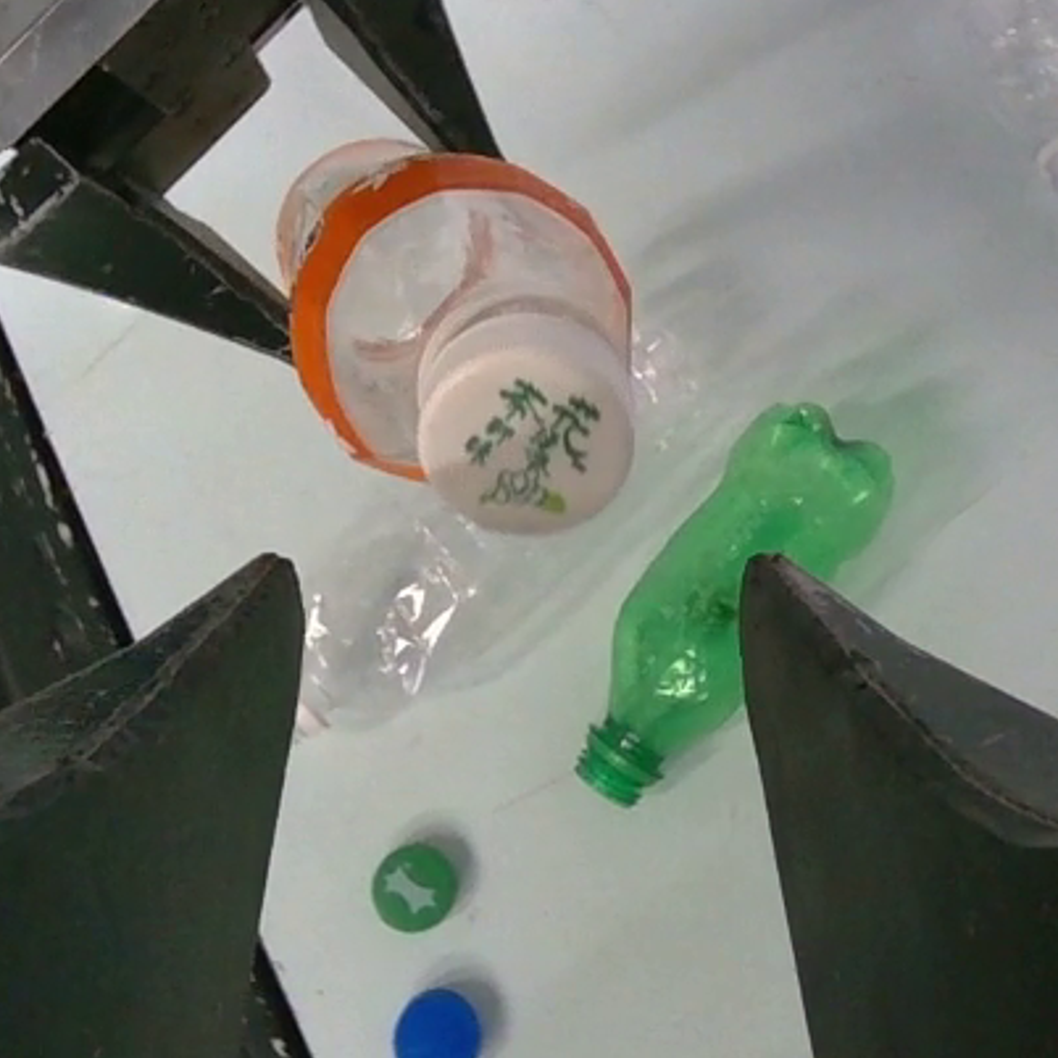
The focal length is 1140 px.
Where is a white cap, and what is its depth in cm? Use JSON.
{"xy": [525, 380], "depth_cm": 15.2}
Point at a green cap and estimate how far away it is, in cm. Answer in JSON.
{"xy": [417, 880], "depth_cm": 40.4}
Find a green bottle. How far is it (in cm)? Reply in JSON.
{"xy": [804, 493], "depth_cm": 40.4}
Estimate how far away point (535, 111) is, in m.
0.52
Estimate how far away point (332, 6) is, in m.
0.21
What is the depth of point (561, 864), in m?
0.42
